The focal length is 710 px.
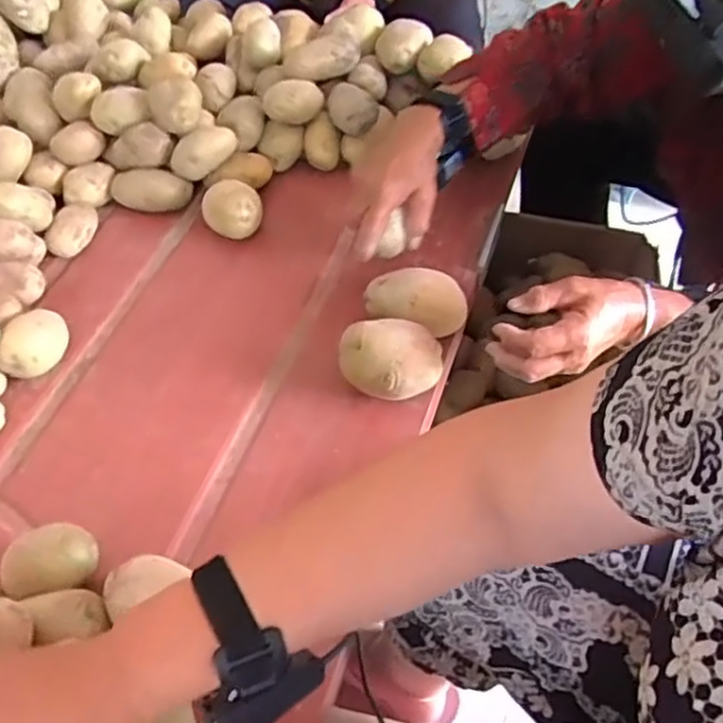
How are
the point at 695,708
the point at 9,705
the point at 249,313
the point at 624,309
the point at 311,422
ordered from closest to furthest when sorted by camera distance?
the point at 695,708 → the point at 9,705 → the point at 624,309 → the point at 311,422 → the point at 249,313

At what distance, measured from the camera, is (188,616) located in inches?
14.55

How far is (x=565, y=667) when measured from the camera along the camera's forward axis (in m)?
0.501

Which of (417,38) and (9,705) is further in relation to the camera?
(417,38)

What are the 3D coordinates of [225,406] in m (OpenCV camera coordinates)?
(-0.128, 0.043, 0.678)

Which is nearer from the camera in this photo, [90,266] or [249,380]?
[249,380]

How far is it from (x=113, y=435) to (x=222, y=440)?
0.099m

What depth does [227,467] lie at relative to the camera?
0.633 metres

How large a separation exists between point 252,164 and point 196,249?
0.409 feet

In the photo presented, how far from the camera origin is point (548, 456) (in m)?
0.373

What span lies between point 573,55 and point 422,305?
0.982 ft

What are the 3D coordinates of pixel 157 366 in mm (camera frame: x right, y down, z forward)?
(-201, 5, 712)

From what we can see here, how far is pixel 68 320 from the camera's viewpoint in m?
0.740

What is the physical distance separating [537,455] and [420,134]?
43.2cm

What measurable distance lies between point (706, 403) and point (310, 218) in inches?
23.16

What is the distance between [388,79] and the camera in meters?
0.868

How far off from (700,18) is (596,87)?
28.3cm

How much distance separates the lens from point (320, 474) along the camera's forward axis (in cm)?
61.0

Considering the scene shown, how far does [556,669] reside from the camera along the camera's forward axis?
0.505 metres

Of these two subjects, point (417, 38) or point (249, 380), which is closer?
point (249, 380)

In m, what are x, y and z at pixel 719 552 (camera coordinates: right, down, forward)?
(0.150, 0.080, 0.293)

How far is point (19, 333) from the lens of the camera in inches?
26.68

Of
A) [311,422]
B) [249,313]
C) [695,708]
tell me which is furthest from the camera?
[249,313]
